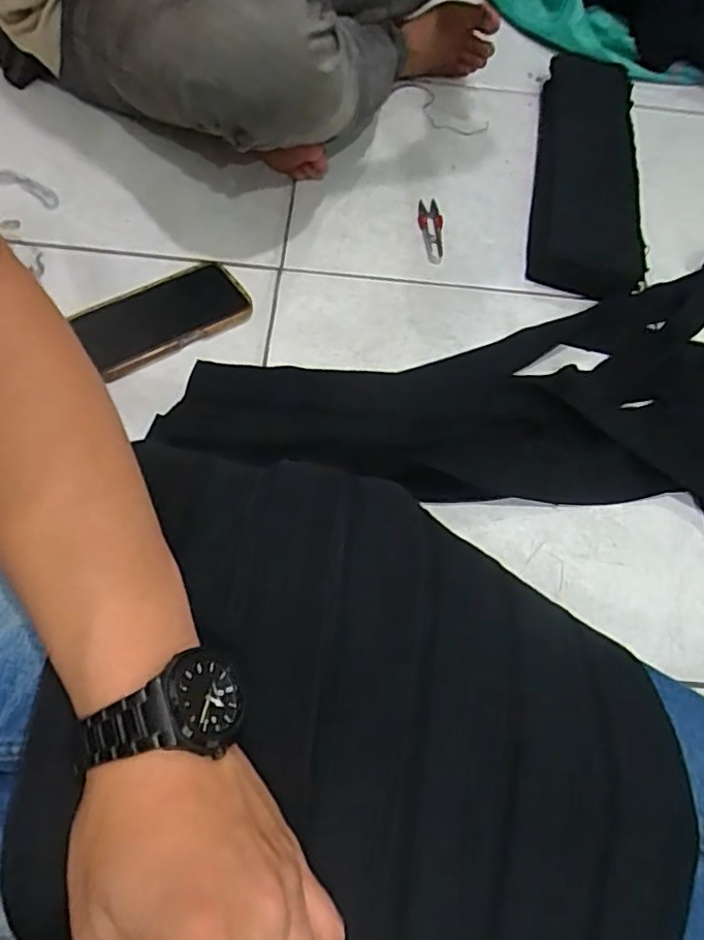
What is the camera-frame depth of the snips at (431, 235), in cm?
68.1
